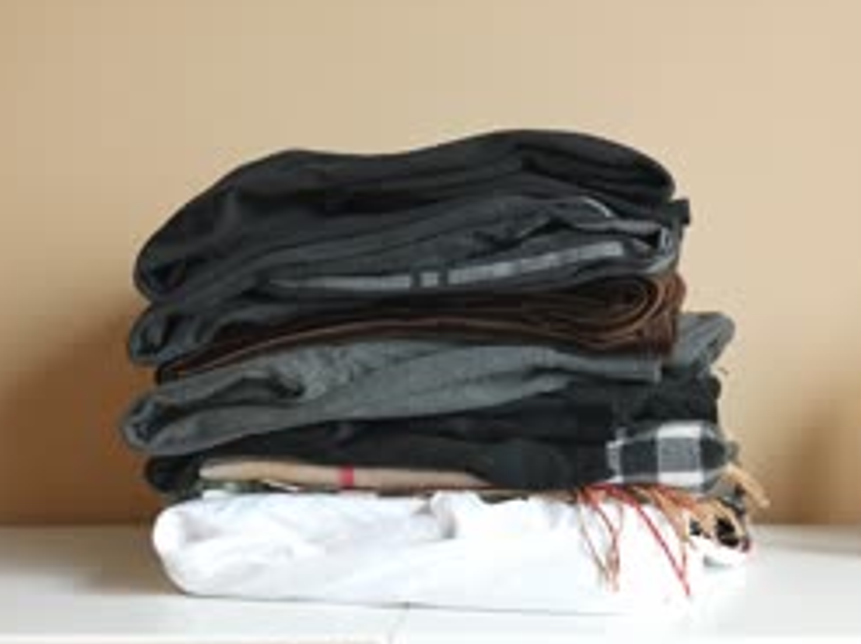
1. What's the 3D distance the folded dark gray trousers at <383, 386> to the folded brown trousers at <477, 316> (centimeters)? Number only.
7
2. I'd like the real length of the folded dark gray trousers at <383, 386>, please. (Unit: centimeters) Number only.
36
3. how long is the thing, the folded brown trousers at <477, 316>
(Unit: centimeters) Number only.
31
